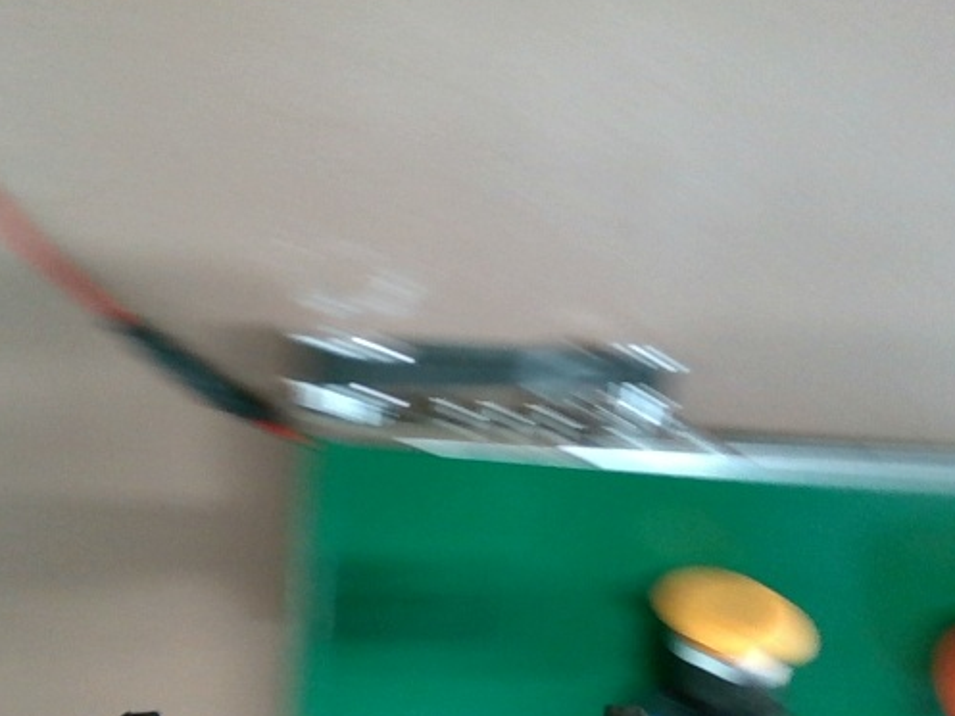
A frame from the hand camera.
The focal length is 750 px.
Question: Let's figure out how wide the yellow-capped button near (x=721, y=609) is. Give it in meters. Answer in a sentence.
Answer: From the image, the width of the yellow-capped button near (x=721, y=609) is estimated at 0.026 m.

